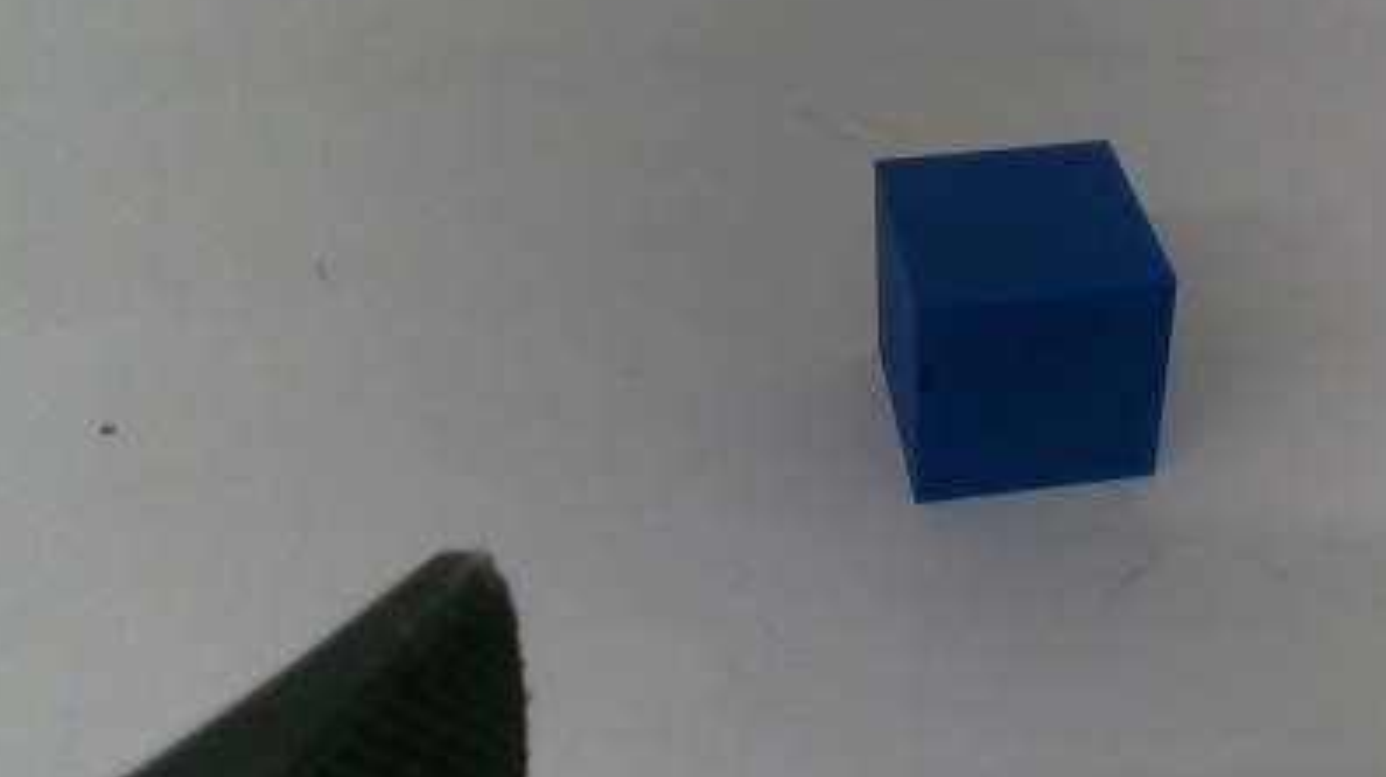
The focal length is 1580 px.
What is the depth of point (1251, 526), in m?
0.308
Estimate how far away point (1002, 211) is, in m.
0.308
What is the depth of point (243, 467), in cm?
32.3
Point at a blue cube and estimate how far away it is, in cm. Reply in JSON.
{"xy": [1016, 320], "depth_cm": 28.8}
